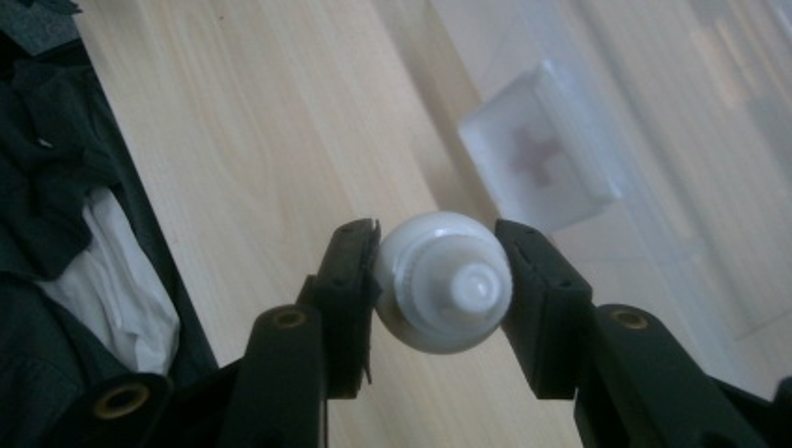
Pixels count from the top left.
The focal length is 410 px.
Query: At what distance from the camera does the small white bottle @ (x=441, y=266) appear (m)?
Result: Approximately 0.08 m
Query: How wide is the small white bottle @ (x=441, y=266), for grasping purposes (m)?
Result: Approximately 0.03 m
